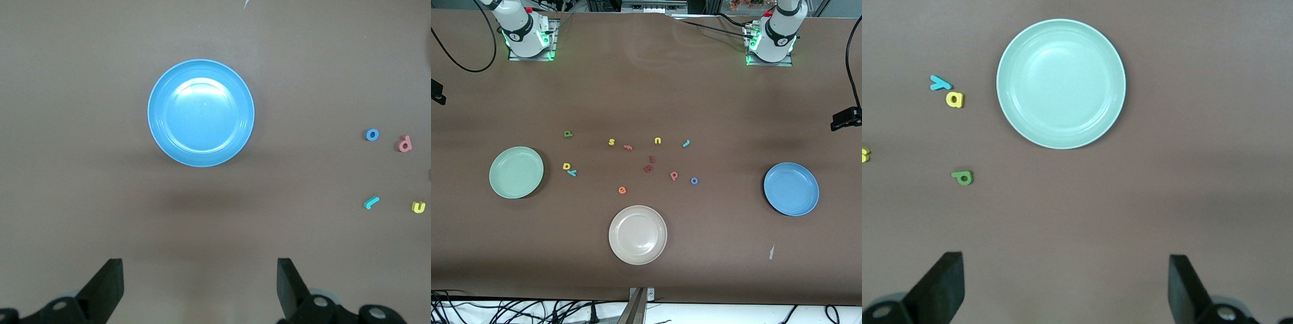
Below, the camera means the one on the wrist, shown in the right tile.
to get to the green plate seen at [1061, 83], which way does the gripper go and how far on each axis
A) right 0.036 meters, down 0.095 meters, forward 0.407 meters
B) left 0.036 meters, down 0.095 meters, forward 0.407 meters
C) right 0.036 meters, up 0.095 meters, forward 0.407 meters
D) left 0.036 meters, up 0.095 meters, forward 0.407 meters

D

